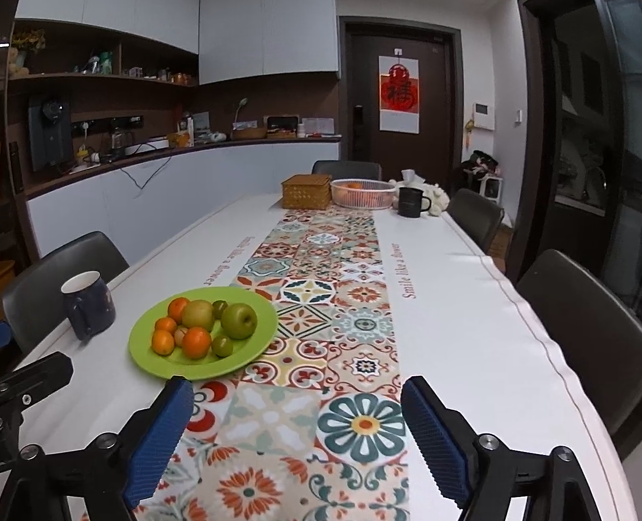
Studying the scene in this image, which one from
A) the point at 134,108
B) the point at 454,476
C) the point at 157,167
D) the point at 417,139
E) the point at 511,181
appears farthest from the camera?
the point at 417,139

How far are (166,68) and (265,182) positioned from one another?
1.26 metres

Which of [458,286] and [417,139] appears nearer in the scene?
[458,286]

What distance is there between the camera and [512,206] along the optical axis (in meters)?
1.77

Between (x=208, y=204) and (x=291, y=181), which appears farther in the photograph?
(x=208, y=204)

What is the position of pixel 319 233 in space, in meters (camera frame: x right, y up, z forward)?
(-0.004, 0.074, 0.819)

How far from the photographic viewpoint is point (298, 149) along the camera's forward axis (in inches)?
79.07

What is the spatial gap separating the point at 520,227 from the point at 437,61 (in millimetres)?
1505

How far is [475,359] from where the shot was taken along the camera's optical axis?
0.36 metres

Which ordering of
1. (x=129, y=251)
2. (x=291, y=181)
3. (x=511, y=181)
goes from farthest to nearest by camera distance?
1. (x=511, y=181)
2. (x=129, y=251)
3. (x=291, y=181)

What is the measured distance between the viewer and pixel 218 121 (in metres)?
2.22

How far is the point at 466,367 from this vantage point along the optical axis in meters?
0.35

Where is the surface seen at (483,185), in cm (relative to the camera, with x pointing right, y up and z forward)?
(117.5, 56.5, 191.8)

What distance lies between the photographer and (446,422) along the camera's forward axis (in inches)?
3.08

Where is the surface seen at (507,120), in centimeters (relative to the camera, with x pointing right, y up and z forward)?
(137.4, 106.1, 173.8)

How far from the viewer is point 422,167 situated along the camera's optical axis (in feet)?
7.84

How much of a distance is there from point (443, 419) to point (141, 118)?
7.294ft

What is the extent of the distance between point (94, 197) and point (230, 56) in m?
1.47

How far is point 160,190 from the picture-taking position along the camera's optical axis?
1399 mm

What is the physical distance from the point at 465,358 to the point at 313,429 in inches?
9.07

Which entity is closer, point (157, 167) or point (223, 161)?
point (157, 167)

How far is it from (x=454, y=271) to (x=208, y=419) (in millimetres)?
564

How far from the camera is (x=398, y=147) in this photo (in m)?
2.35
